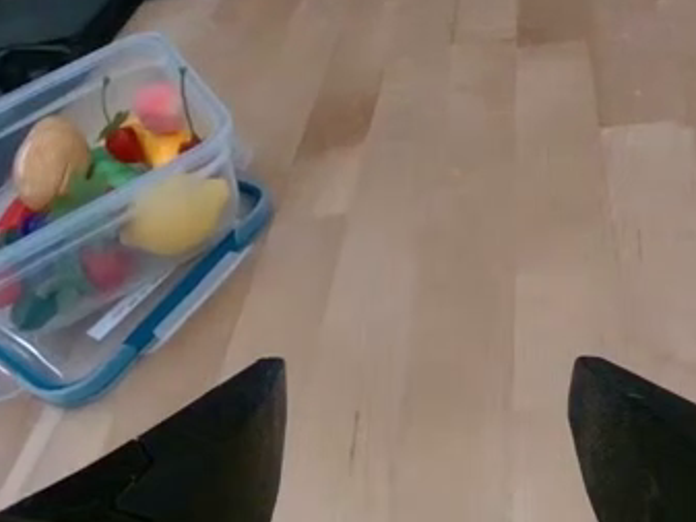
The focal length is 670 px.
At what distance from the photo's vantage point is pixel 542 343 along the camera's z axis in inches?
11.28

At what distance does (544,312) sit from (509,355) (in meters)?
0.028

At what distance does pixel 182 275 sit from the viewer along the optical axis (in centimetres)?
36.4

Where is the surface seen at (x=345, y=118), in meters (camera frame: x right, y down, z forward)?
(-0.001, -0.095, 0.448)

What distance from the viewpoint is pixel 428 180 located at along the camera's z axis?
1.257 ft

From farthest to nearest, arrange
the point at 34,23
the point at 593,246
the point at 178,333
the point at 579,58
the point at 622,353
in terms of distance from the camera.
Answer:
1. the point at 34,23
2. the point at 579,58
3. the point at 178,333
4. the point at 593,246
5. the point at 622,353

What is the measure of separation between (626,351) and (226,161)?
0.686 ft

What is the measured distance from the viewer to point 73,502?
6.2 centimetres

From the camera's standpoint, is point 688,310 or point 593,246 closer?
point 688,310

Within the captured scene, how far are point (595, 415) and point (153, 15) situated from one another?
66.7 centimetres

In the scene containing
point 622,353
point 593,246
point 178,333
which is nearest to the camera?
point 622,353

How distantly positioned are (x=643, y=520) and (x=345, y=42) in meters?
0.490

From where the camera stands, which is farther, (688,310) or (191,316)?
(191,316)

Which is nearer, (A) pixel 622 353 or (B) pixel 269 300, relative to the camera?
(A) pixel 622 353

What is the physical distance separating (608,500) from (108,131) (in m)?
0.383

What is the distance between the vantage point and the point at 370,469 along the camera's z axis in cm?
26.4

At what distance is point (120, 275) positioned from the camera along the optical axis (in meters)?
0.351

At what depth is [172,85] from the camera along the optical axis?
39.1cm

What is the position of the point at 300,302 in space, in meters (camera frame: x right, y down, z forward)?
(-0.024, 0.021, 0.340)

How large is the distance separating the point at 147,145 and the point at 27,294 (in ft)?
0.381

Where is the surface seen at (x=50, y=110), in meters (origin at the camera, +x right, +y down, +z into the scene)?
(-0.189, -0.095, 0.428)

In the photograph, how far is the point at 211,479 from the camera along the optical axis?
0.074m

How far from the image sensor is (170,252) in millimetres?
355
